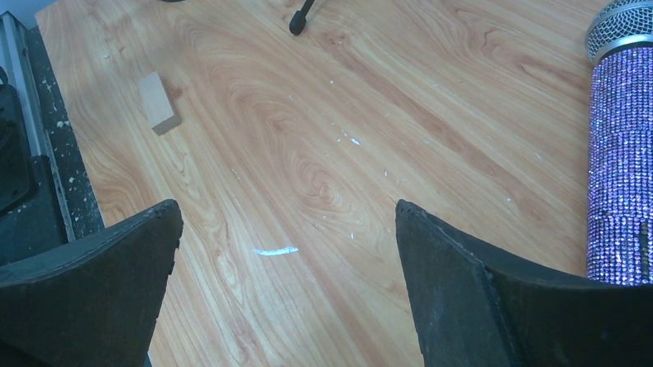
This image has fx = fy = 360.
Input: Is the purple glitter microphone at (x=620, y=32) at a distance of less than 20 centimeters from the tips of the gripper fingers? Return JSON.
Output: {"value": false}
